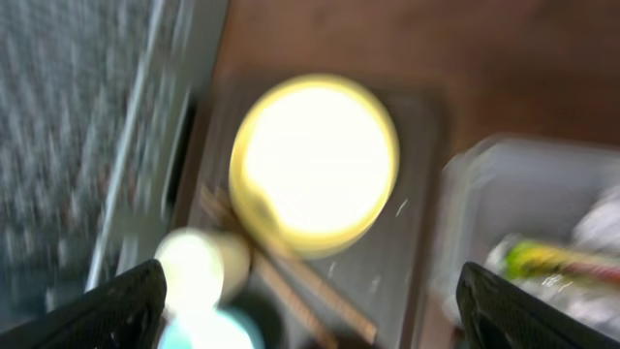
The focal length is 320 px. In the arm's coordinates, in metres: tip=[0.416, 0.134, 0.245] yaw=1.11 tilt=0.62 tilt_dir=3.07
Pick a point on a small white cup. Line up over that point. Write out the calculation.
Small white cup: at (203, 257)
Where the gripper would land: (370, 237)
Gap right in the picture ≈ -0.149 m
Gap up in the picture ≈ -0.017 m
Picture right, in the arm's axes = (cos(yaw), sin(yaw)) = (cos(1.11), sin(1.11)) = (0.445, 0.896)
Picture up, in the arm's axes = (-sin(yaw), cos(yaw)) = (-0.896, 0.445)
Move = gap right · picture right + gap up · picture up = -0.149 · (0.445, 0.896) + (-0.017) · (-0.896, 0.445) = (-0.051, -0.141) m
Target = tip + move = (0.416, 0.134) + (-0.051, -0.141) = (0.365, -0.007) m
Distance to move = √((-0.051)² + (-0.141)²) = 0.150 m
Lined up before the move (within 0.02 m)? 0.150 ≥ 0.02, so no
